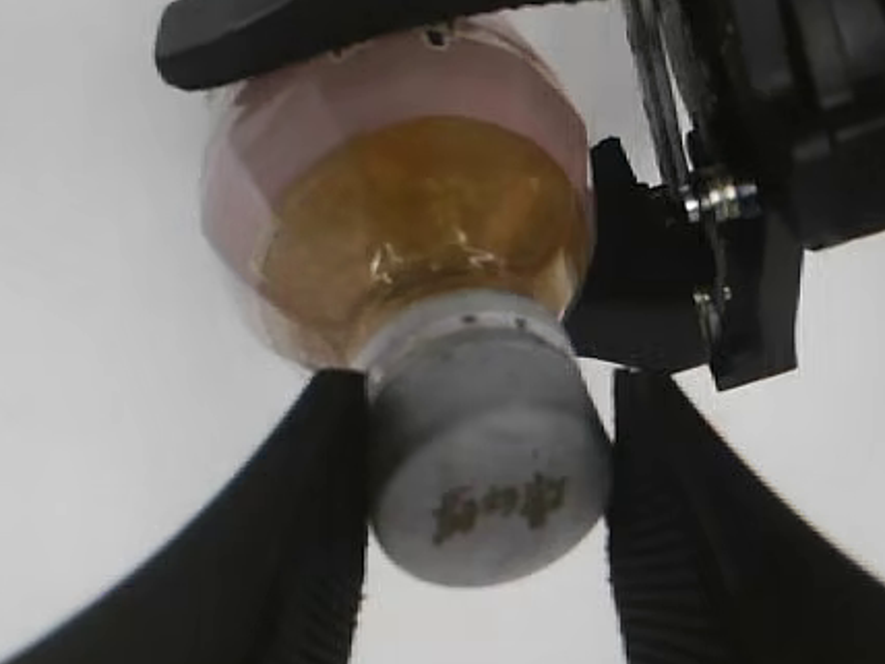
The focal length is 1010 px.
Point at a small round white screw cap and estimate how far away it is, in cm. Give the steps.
Position in the image: (480, 476)
Endpoints: (484, 294), (494, 583)
Apparent span = sqrt((494 - 484)^2 + (583 - 294)^2) = 289 px
Physical span ≈ 3.3 cm
Distance = focal length * physical span / apparent span = 1010 * 3.3 / 289 = 11.5 cm
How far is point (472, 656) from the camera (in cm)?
44.9
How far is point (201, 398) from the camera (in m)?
0.351
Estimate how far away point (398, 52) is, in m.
0.143
